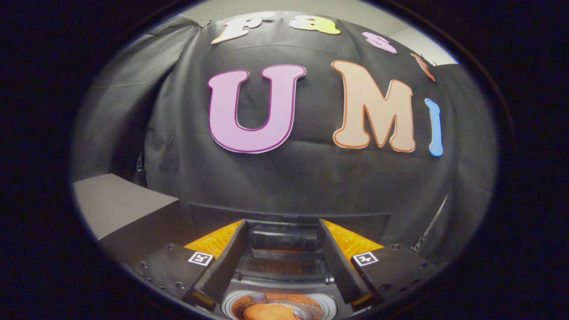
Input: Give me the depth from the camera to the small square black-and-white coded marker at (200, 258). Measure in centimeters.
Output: 5.7 cm
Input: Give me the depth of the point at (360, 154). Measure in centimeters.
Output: 36.2 cm
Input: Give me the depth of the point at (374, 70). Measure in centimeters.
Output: 29.8 cm
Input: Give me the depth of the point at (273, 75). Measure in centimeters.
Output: 32.8 cm
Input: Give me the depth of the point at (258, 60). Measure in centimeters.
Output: 32.8 cm
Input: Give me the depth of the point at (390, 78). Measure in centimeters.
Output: 29.7 cm
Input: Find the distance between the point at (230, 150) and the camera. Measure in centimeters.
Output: 41.6 cm
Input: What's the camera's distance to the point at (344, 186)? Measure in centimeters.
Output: 38.6 cm
